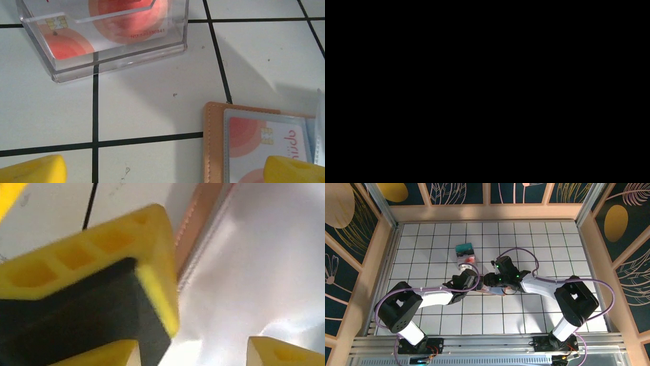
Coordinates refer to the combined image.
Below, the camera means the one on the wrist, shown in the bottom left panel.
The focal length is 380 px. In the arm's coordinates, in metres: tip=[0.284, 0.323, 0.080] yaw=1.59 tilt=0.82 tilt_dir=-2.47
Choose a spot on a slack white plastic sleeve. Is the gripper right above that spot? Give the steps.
Slack white plastic sleeve: at (298, 244)
Where the gripper would land: (283, 327)
Gap right in the image ≈ 0.008 m
Gap up in the image ≈ 0.032 m
Image right, in the arm's axes = (cos(yaw), sin(yaw)) = (cos(1.59), sin(1.59)) = (-0.019, 1.000)
Image up, in the arm's axes = (-sin(yaw), cos(yaw)) = (-1.000, -0.019)
Move = gap right · image right + gap up · image up = 0.008 · (-0.019, 1.000) + 0.032 · (-1.000, -0.019) = (-0.032, 0.007) m
Goal = tip + move = (0.284, 0.323) + (-0.032, 0.007) = (0.252, 0.330) m
Length of the move = √((-0.032)² + 0.007²) = 0.033 m
Lined up (within 0.02 m)? 0.033 ≥ 0.02, so no
